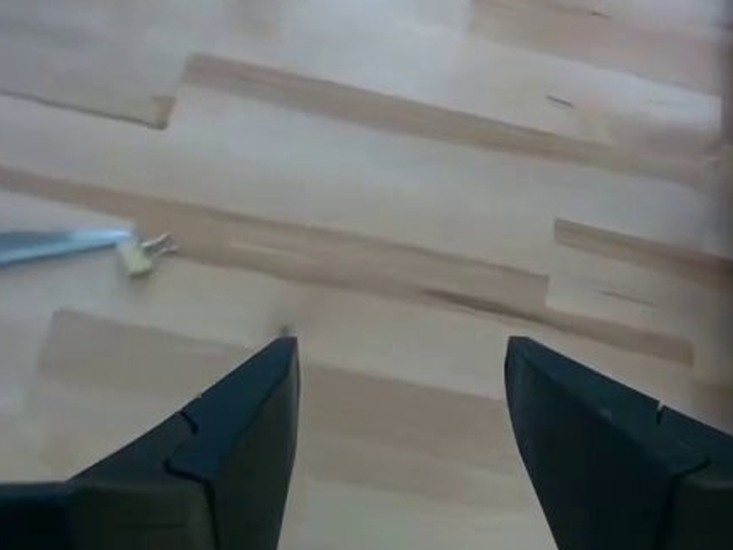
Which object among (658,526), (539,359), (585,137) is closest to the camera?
(658,526)

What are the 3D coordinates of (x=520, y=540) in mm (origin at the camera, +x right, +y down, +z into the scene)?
(59, 102, 217)

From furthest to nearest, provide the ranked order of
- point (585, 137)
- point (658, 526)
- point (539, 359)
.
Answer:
1. point (585, 137)
2. point (539, 359)
3. point (658, 526)

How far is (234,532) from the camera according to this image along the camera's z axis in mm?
65

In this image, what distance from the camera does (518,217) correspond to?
252mm

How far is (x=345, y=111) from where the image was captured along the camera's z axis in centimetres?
25.7

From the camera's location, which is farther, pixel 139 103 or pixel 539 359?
pixel 139 103

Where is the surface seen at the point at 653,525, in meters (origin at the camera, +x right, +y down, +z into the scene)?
(0.033, 0.029, 0.065)

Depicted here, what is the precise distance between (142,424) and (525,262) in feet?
0.562

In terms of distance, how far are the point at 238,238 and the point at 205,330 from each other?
0.134 ft

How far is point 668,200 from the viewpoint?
26.3cm

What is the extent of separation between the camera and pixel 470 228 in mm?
248

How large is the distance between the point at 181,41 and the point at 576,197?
196mm

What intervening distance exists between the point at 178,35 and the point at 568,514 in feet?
0.840

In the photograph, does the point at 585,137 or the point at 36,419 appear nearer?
the point at 36,419

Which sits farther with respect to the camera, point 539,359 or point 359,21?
point 359,21

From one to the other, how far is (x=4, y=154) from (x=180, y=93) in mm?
79

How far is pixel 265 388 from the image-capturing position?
0.081 meters

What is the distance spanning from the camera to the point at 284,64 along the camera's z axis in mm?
260

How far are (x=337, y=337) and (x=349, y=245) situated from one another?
40 mm

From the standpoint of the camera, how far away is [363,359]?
0.751 feet

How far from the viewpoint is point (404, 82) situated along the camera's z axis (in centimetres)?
26.4

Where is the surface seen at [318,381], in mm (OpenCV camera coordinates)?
(-19, 43, 225)
